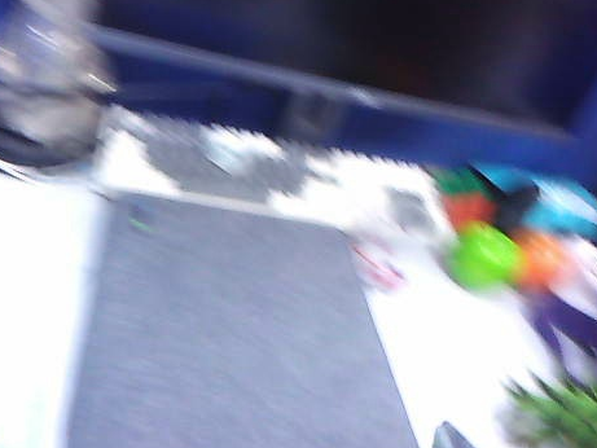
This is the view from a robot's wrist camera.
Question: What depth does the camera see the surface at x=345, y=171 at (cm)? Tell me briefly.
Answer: From the lens, the surface at x=345, y=171 is about 77.0 cm away.

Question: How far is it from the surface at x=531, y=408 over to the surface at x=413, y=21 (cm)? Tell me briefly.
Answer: The surface at x=413, y=21 lies at a distance from the surface at x=531, y=408 of about 39.4 cm.

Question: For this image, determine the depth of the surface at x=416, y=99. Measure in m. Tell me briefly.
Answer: The surface at x=416, y=99 sits 0.683 m from the camera.

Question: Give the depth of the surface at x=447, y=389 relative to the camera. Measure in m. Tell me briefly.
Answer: Along the camera's viewing axis, the surface at x=447, y=389 is 0.585 m out.

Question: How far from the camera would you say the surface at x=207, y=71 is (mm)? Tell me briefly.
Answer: The surface at x=207, y=71 lies at roughly 733 mm from the camera.

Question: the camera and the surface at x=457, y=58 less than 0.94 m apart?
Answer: Yes

